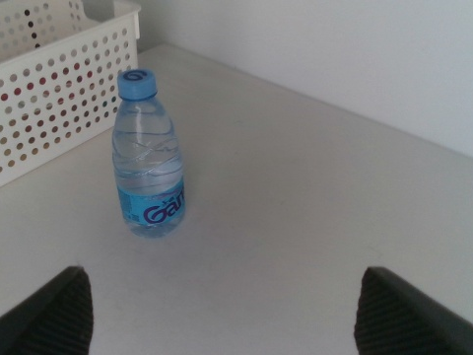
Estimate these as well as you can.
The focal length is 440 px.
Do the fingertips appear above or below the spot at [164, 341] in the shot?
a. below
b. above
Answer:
b. above
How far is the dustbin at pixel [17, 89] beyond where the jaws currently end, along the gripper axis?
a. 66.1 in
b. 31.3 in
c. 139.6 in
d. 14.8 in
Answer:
d. 14.8 in
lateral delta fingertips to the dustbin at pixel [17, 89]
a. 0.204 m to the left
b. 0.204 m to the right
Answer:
a. 0.204 m to the left
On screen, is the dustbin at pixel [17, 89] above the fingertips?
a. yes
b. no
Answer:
a. yes
